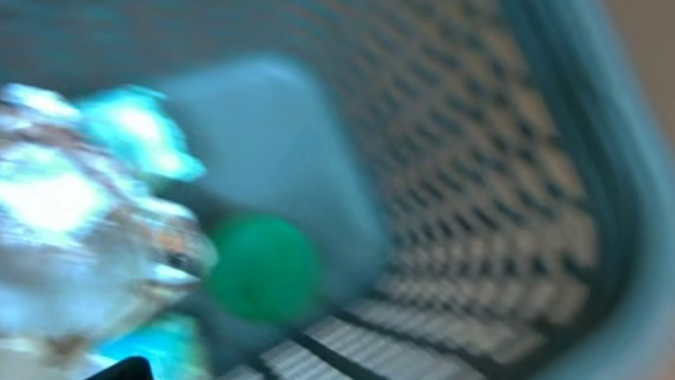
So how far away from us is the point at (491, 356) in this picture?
21.8 cm
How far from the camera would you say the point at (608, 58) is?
20.1 cm
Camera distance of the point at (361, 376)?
26.0 cm
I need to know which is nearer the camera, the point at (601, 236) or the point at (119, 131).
The point at (601, 236)
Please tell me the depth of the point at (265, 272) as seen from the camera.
32.1 cm
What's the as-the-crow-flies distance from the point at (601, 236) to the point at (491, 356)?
7.8 cm
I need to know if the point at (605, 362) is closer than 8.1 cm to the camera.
Nope
